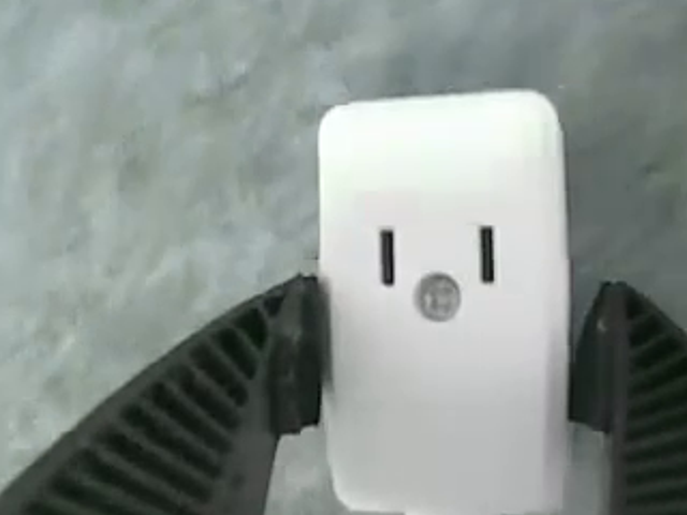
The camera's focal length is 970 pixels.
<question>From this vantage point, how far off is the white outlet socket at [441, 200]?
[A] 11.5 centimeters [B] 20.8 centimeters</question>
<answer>A</answer>
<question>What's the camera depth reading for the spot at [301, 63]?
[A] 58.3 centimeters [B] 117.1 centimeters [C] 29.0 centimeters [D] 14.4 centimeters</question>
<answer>D</answer>
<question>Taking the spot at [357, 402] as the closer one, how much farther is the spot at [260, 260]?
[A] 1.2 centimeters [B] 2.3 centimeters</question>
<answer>B</answer>
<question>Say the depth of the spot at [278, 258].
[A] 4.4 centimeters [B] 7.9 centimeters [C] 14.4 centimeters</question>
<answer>C</answer>
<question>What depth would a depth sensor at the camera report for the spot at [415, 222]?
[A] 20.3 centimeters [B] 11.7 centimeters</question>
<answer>B</answer>
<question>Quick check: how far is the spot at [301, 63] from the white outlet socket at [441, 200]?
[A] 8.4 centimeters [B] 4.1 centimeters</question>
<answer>B</answer>
